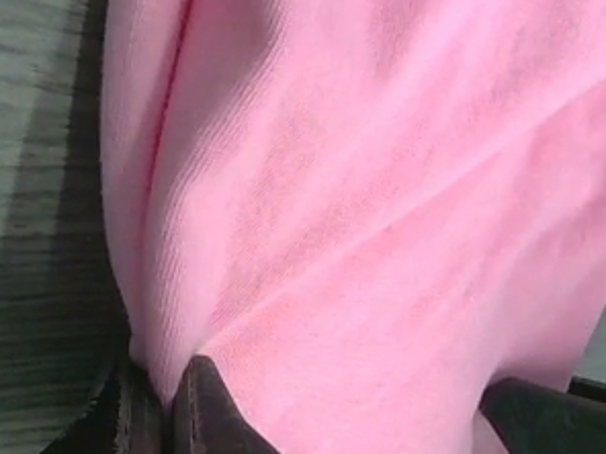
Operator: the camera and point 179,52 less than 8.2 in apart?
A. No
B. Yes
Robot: B
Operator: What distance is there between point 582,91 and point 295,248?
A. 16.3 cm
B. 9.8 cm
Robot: B
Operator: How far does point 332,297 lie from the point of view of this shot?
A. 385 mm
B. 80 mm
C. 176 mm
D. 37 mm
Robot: C
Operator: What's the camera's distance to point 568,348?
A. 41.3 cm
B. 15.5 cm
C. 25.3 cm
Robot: C
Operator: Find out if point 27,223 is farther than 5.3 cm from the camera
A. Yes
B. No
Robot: A
